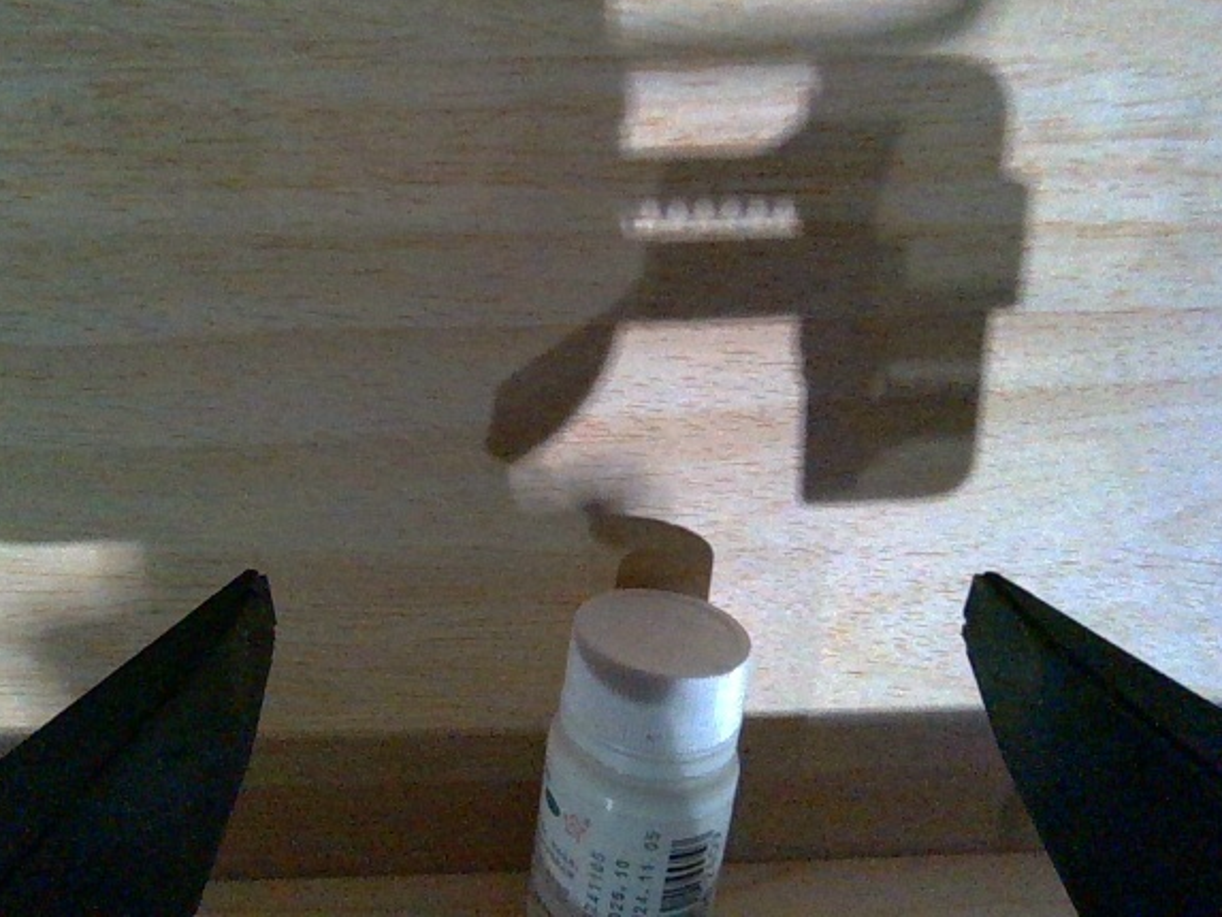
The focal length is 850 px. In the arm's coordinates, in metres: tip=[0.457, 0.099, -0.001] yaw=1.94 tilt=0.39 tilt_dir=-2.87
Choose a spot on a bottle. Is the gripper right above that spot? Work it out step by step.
Bottle: pixel (647, 749)
Where the gripper would land: (584, 529)
Gap right in the image ≈ 0.008 m
Gap up in the image ≈ -0.024 m
Image right, in the arm's axes = (cos(yaw), sin(yaw)) = (cos(1.94), sin(1.94)) = (-0.361, 0.933)
Image up, in the arm's axes = (-sin(yaw), cos(yaw)) = (-0.933, -0.361)
Move = gap right * image right + gap up * image up = 0.008 * (-0.361, 0.933) + (-0.024) * (-0.933, -0.361) = (0.020, 0.016) m
New position = tip + move = (0.457, 0.099) + (0.020, 0.016) = (0.477, 0.115) m
Distance to move = sqrt(0.020^2 + 0.016^2) = 0.026 m
Lined up (within 0.02 m)? 0.026 >= 0.02, so no
